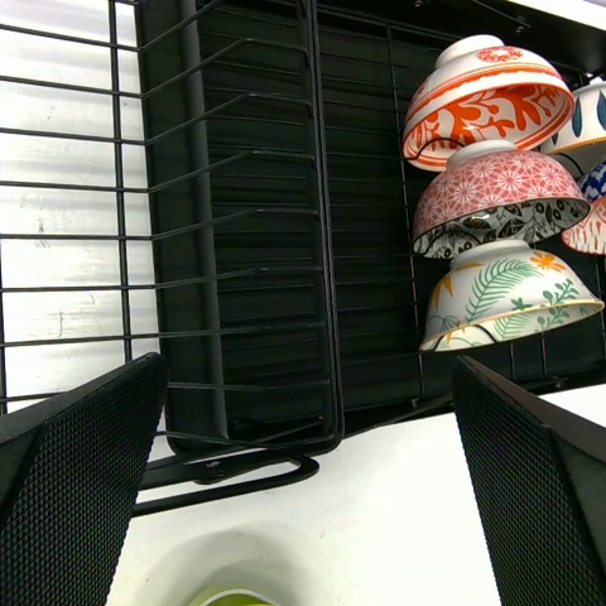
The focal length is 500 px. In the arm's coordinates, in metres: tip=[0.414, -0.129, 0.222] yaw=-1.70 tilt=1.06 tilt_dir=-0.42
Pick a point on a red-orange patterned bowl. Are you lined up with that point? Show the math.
Red-orange patterned bowl: at (498, 192)
Where the gripper would land if lowered vertically: (209, 361)
Error right in the picture ≈ 0.149 m
Error up in the picture ≈ 0.099 m
Picture right, in the arm's axes = (cos(yaw), sin(yaw)) = (cos(-1.70), sin(-1.70)) = (-0.129, -0.992)
Picture up, in the arm's axes = (-sin(yaw), cos(yaw)) = (0.992, -0.129)
Move = error right * picture right + error up * picture up = 0.149 * (-0.129, -0.992) + 0.099 * (0.992, -0.129) = (0.079, -0.161) m
New position = tip + move = (0.414, -0.129) + (0.079, -0.161) = (0.493, -0.290) m
Distance to move = sqrt(0.079^2 + (-0.161)^2) = 0.179 m
Lined up (within 0.02 m)? 0.179 >= 0.02, so no
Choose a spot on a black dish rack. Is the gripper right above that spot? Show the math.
Black dish rack: at (293, 291)
Where the gripper would land if lowered vertically: (209, 361)
Error right in the picture ≈ 0.072 m
Error up in the picture ≈ 0.050 m
Picture right, in the arm's axes = (cos(yaw), sin(yaw)) = (cos(-1.70), sin(-1.70)) = (-0.129, -0.992)
Picture up, in the arm's axes = (-sin(yaw), cos(yaw)) = (0.992, -0.129)
Move = error right * picture right + error up * picture up = 0.072 * (-0.129, -0.992) + 0.050 * (0.992, -0.129) = (0.040, -0.078) m
New position = tip + move = (0.414, -0.129) + (0.040, -0.078) = (0.454, -0.207) m
Distance to move = sqrt(0.040^2 + (-0.078)^2) = 0.088 m
Lined up (within 0.02 m)? 0.088 >= 0.02, so no
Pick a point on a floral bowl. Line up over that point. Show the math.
Floral bowl: at (506, 291)
Where the gripper would land if lowered vertically: (209, 361)
Error right in the picture ≈ 0.160 m
Error up in the picture ≈ 0.043 m
Picture right, in the arm's axes = (cos(yaw), sin(yaw)) = (cos(-1.70), sin(-1.70)) = (-0.129, -0.992)
Picture up, in the arm's axes = (-sin(yaw), cos(yaw)) = (0.992, -0.129)
Move = error right * picture right + error up * picture up = 0.160 * (-0.129, -0.992) + 0.043 * (0.992, -0.129) = (0.022, -0.164) m
New position = tip + move = (0.414, -0.129) + (0.022, -0.164) = (0.436, -0.293) m
Distance to move = sqrt(0.022^2 + (-0.164)^2) = 0.165 m
Already lined up (within 0.02 m)? 0.165 >= 0.02, so no
